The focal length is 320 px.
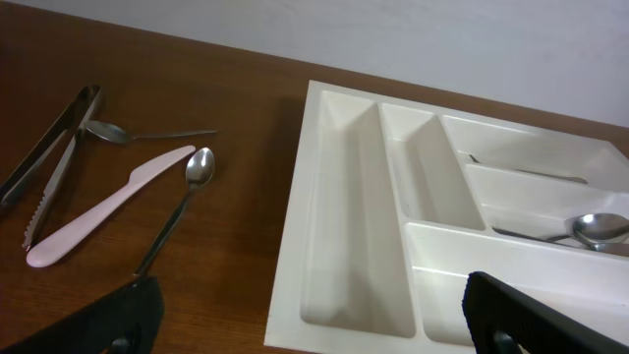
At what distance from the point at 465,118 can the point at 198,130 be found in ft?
1.11

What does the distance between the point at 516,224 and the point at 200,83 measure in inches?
17.59

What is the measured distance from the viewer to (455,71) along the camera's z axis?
1.950 ft

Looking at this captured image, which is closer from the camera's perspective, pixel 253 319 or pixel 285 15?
pixel 253 319

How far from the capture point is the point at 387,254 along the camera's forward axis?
0.841ft

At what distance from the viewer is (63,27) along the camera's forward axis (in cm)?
50.5

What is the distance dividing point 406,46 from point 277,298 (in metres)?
0.52

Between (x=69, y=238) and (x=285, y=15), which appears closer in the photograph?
(x=69, y=238)

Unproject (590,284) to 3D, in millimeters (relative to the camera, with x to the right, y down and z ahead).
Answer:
(250, 97, 288)

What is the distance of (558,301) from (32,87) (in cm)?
61.0

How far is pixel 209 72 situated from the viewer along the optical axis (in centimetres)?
49.0

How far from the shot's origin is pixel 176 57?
504 mm

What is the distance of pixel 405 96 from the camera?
22.03 inches

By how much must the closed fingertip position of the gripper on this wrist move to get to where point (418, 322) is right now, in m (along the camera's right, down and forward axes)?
(0.064, 0.055, 0.101)

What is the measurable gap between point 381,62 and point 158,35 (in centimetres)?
39.9

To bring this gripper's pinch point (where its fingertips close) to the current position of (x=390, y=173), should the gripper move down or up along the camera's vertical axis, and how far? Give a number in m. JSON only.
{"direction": "up", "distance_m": 0.038}

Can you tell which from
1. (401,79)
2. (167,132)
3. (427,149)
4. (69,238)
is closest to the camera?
(69,238)

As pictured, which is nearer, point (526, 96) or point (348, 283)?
point (348, 283)

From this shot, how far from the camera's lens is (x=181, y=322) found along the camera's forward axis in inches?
8.50

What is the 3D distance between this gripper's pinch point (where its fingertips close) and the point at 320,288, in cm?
16.8

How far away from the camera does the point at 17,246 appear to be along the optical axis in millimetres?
233

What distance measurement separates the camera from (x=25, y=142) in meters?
0.31

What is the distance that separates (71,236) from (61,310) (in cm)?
5.6

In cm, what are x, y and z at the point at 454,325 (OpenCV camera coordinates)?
(11.0, 11.7, 25.1)

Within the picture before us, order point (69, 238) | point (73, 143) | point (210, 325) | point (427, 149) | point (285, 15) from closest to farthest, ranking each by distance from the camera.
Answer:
1. point (210, 325)
2. point (69, 238)
3. point (73, 143)
4. point (427, 149)
5. point (285, 15)

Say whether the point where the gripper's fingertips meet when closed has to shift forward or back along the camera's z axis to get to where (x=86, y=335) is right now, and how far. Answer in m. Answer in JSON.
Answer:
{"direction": "back", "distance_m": 0.030}

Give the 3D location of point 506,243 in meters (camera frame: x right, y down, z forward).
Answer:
(0.158, 0.054, 0.262)
